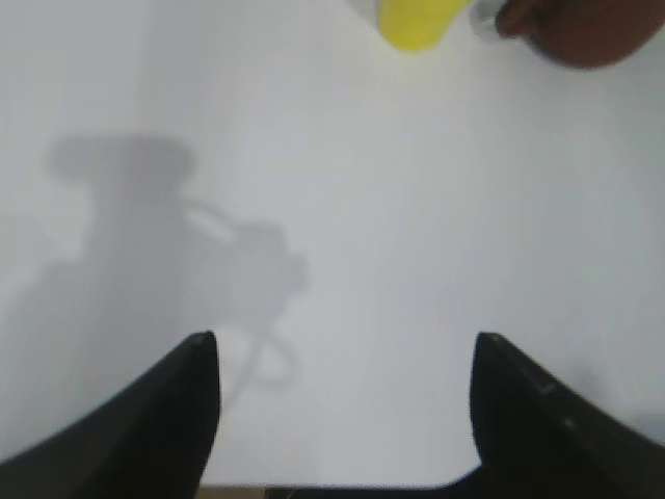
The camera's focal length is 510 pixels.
If we only count the gripper's forward direction, how far is the blurred yellow cup near column 418, row 23 from the fingertips?
A) 261 millimetres
B) 532 millimetres

A

In which direction and by how much should the end effector translate sideways to align with the blurred yellow cup near column 418, row 23?
A) left 52 millimetres
B) right 52 millimetres

B

